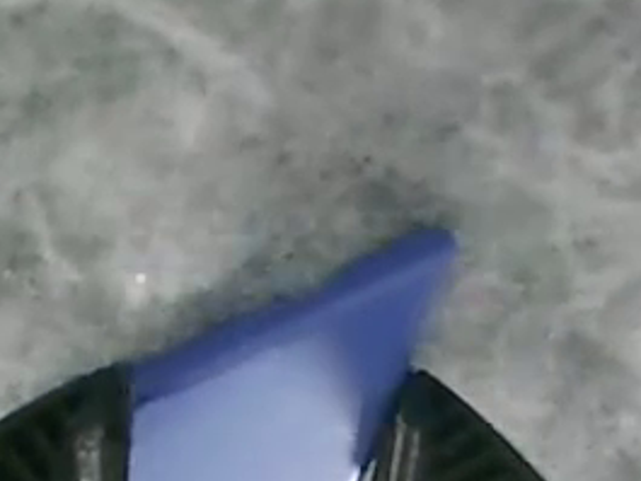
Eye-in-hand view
**Question:** Give me the depth of the spot at <97, 436>. Answer in a sentence.
**Answer:** That's 10.9 centimeters.

**Question:** What's the spatial distance between the spot at <397, 143> and the spot at <482, 455>? Tell me briefly.
**Answer:** About 3.1 centimeters, straight-line.

**Question:** For this image, determine the depth of the spot at <482, 136>. Tell me briefly.
**Answer:** Estimated at 11.0 centimeters.

